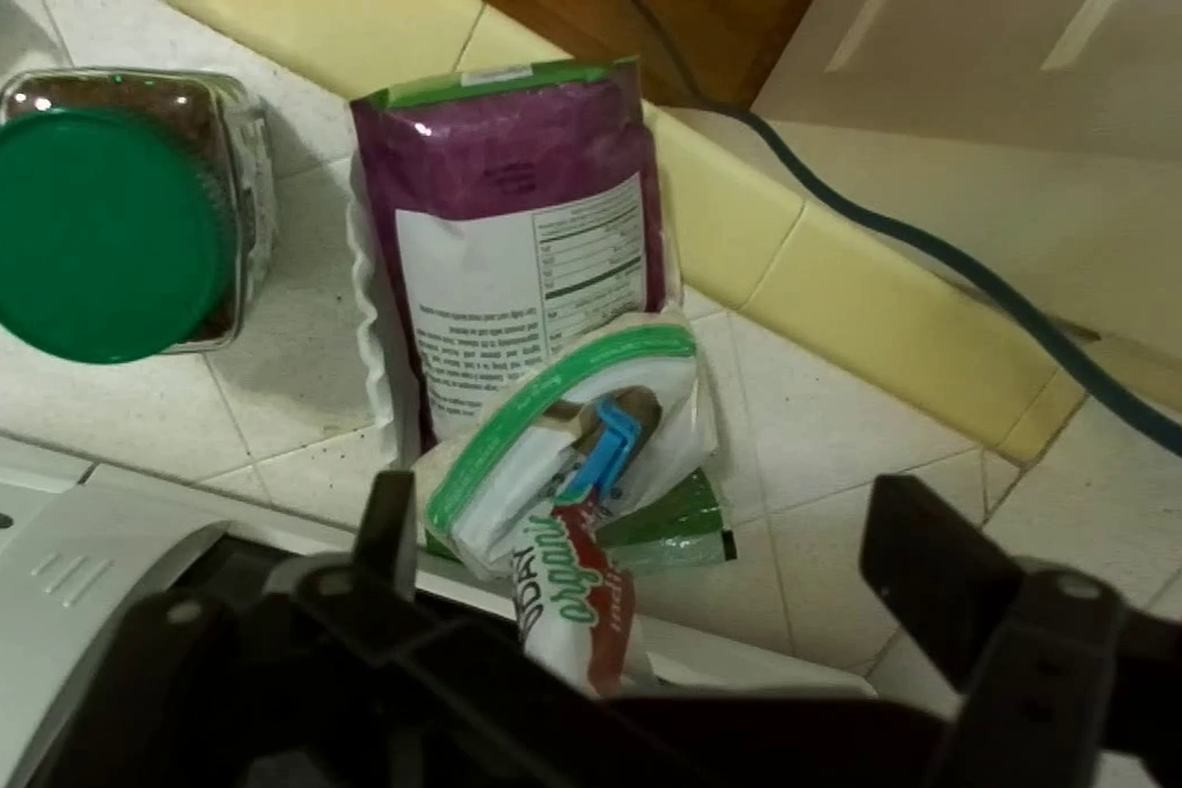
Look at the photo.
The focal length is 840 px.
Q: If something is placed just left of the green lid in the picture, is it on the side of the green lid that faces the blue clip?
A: No
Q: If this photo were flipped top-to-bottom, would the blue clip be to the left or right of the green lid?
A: Right
